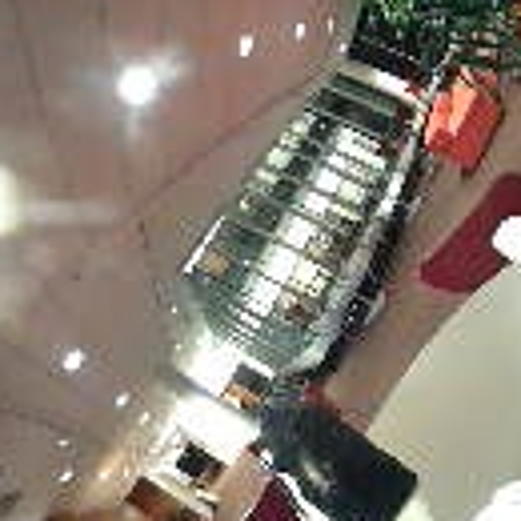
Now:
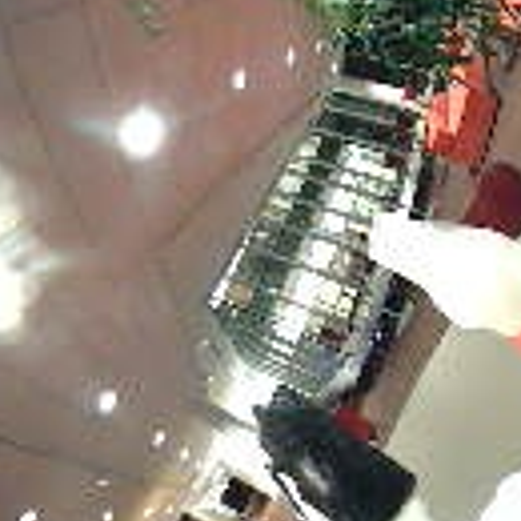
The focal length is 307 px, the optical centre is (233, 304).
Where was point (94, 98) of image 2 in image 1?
[94, 47]
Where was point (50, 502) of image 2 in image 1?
[10, 461]
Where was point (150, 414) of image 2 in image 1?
[115, 377]
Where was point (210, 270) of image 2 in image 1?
[189, 237]
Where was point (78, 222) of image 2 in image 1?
[60, 173]
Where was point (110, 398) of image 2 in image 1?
[77, 358]
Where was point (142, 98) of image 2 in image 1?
[144, 52]
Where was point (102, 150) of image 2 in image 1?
[95, 103]
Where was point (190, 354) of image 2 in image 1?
[160, 320]
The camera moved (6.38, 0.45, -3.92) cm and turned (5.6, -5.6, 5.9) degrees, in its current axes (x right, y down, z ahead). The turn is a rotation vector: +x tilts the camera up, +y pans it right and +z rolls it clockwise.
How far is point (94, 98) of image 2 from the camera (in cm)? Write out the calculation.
Match in image 1: (94, 47)
Lens distortion: too large to triangulate
Estimated depth ≈ 196.1 cm
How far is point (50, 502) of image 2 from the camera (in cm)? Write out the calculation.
Match in image 1: (10, 461)
Lens distortion: too large to triangulate
Estimated depth ≈ 290.9 cm
